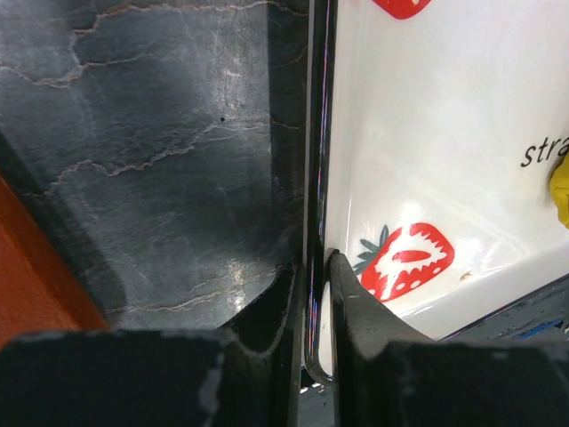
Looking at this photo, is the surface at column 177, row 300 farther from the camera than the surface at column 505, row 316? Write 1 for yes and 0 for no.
0
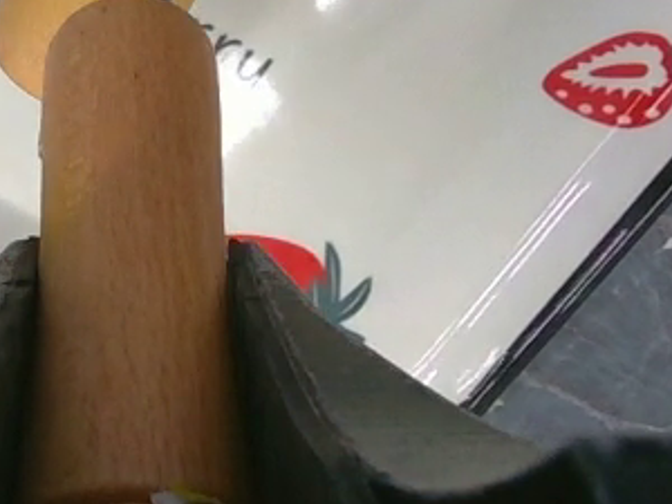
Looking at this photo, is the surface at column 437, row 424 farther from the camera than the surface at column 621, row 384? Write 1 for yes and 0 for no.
0
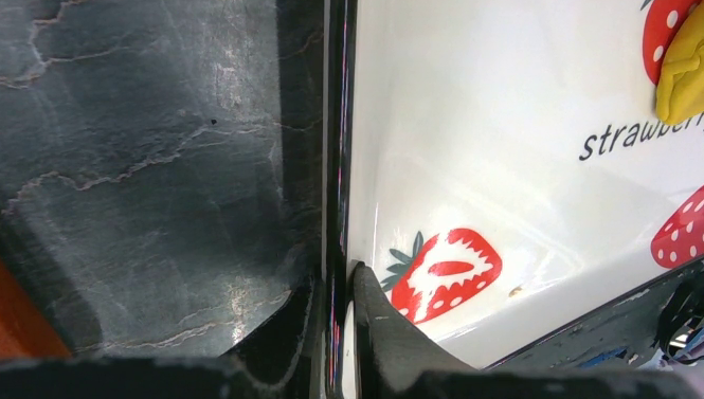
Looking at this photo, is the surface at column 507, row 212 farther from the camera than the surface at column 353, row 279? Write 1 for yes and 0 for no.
1
